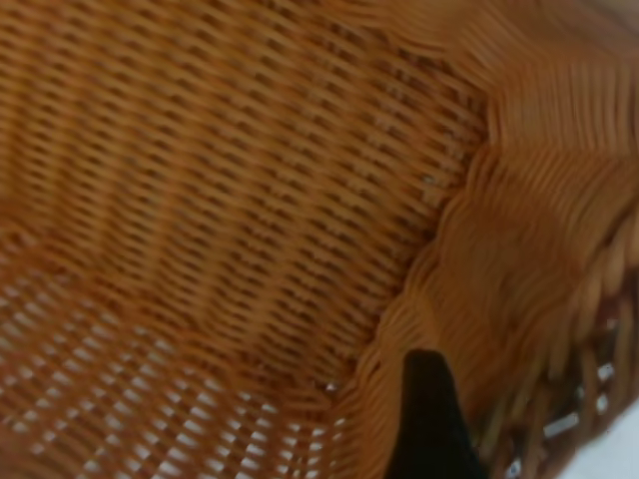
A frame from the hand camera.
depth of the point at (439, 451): 0.09 m
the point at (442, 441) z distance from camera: 0.09 m
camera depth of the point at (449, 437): 0.09 m
